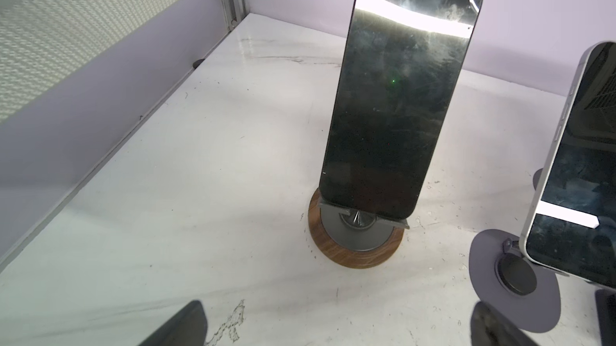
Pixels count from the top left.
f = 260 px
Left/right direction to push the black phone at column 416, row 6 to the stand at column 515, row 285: right.
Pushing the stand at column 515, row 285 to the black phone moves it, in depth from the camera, closer
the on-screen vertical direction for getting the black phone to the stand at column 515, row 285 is down
